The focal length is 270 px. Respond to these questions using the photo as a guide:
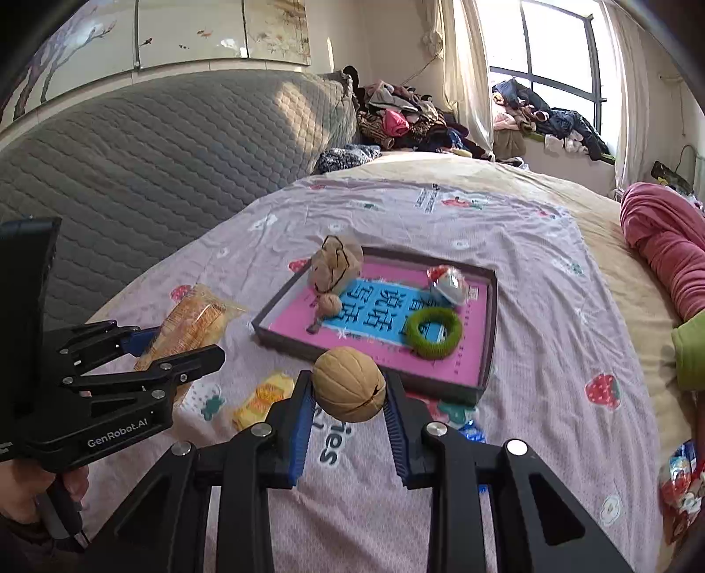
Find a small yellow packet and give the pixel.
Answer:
(263, 399)

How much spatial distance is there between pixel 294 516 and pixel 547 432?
26.2 cm

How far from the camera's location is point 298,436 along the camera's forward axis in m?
0.074

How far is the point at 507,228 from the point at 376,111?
1545 mm

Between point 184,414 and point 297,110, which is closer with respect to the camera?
point 184,414

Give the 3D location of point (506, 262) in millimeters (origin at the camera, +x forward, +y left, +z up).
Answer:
(436, -290, 85)

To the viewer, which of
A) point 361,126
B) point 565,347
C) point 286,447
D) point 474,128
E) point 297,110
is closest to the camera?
point 286,447

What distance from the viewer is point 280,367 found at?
331 mm

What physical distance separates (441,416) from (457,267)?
0.254 m

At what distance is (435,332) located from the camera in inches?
13.61

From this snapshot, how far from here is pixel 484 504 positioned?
133 mm

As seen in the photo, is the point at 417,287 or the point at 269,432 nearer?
the point at 269,432

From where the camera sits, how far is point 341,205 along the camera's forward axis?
694mm

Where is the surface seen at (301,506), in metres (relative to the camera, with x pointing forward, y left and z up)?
(0.187, 0.043, -0.173)

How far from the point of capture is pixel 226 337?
0.371 meters

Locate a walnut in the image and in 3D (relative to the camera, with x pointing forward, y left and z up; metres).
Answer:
(349,384), at (0.104, 0.000, -0.030)

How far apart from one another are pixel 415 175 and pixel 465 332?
2.812 feet

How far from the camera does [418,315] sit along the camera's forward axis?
1.125ft

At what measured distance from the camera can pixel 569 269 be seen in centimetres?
40.6
